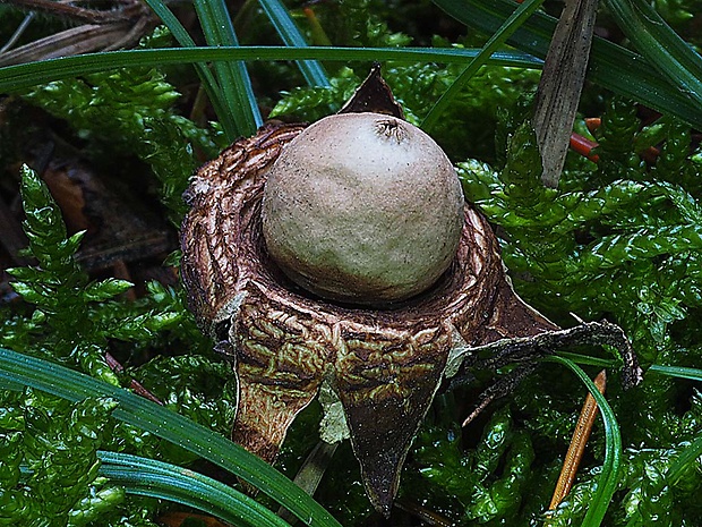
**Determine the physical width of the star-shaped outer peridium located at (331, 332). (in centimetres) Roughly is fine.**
3

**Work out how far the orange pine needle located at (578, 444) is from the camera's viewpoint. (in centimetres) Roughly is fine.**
13

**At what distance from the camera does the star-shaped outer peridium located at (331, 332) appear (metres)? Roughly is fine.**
0.11

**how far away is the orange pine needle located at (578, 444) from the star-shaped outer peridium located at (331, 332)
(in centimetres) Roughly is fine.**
3

